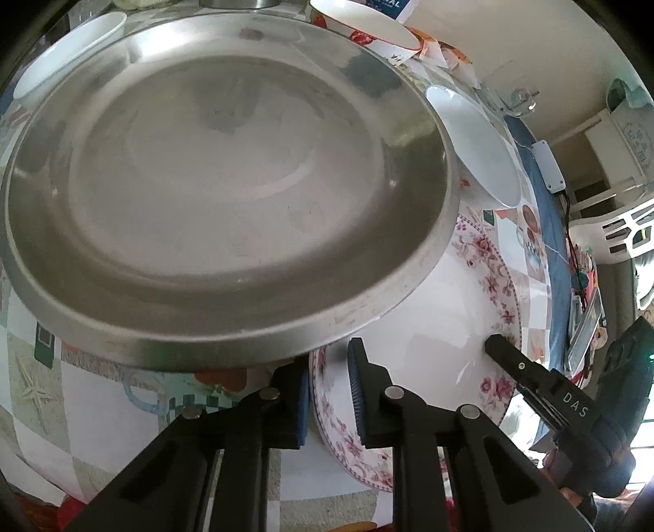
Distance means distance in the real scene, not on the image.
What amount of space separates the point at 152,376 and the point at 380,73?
222 mm

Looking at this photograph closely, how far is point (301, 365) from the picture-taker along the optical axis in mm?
95

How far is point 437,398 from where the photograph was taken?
139 mm

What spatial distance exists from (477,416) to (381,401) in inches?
1.33

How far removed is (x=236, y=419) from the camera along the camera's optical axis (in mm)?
63

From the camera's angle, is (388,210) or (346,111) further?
(346,111)

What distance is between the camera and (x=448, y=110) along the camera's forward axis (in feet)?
0.525

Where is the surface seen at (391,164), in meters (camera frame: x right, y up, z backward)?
(0.037, 0.066, -0.127)

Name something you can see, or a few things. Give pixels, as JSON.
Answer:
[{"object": "large steel plate", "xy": [229, 184]}]

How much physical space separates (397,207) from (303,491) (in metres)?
0.163

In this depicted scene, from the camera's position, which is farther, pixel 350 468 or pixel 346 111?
pixel 346 111

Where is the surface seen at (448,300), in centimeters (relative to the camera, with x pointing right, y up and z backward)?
(8.4, -1.3, -15.8)

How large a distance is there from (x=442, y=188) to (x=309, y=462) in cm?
15.3

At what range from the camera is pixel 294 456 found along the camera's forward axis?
0.111 m

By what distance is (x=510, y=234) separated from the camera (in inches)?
8.77

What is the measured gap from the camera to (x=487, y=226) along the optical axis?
0.206 m

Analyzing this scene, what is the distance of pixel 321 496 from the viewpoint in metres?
0.109

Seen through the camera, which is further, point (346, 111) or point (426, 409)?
point (346, 111)
